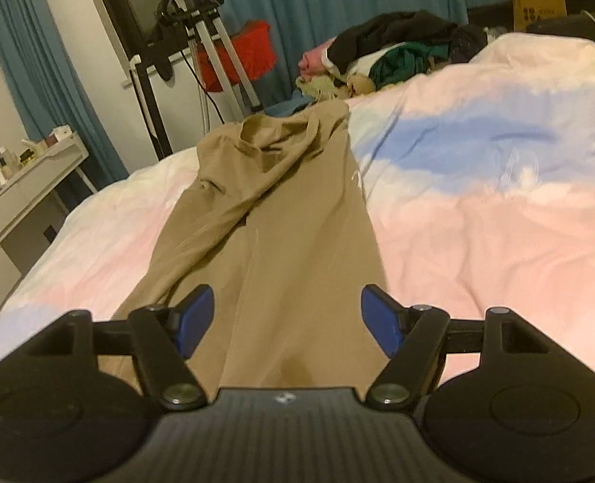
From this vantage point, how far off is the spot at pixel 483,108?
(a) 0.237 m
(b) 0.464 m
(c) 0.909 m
b
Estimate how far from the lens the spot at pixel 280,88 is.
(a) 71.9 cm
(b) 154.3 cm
b
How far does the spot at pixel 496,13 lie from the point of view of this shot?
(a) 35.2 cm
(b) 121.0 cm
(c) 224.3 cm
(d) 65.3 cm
b
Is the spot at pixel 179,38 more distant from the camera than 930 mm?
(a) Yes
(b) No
a
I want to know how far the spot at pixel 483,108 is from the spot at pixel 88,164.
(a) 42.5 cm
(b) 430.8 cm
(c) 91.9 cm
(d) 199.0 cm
d
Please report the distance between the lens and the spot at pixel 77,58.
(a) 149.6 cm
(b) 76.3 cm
a
